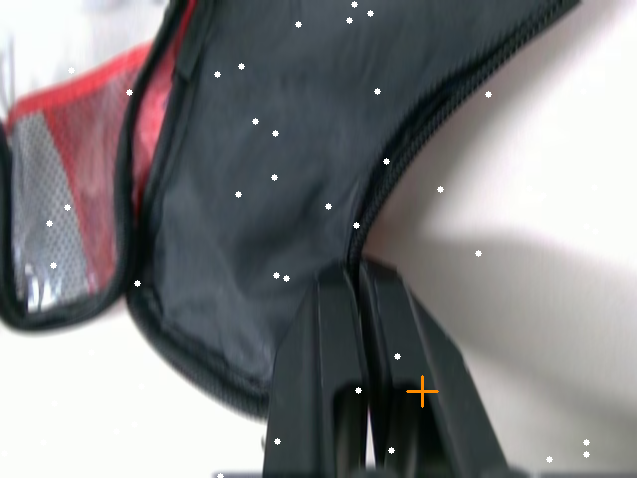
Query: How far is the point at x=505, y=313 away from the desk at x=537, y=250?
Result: About 0.017 m.
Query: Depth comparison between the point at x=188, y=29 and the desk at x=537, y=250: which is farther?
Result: The point at x=188, y=29, by depth.
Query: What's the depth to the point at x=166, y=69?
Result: That's 0.153 m.
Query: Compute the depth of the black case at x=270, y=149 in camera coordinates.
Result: About 0.124 m.
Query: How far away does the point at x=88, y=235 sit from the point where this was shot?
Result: Around 0.172 m.
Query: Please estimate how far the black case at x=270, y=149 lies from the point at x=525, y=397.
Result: Just about 0.096 m.
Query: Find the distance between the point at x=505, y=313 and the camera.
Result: Around 0.094 m.
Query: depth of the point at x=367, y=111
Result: 0.103 m or so.
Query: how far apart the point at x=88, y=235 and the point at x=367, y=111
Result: They're about 0.136 m apart.
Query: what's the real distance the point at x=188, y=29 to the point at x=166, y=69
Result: Approximately 0.017 m.
